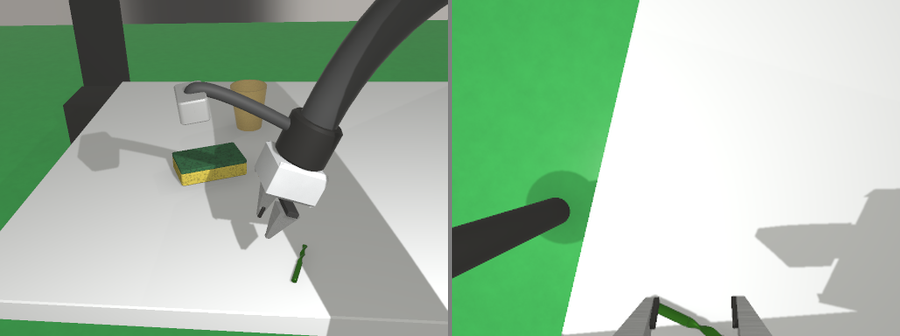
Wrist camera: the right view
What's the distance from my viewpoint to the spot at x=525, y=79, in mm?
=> About 1051 millimetres from the camera.
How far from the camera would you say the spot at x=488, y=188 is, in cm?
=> I'd estimate 107.9 centimetres.
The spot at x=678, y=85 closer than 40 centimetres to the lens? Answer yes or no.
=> yes
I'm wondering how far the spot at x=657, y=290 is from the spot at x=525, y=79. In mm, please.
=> Looks like 1017 millimetres.
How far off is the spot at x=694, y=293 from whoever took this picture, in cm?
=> 20.4 centimetres from the camera.
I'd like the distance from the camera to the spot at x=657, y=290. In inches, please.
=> I'd say 8.1 inches.
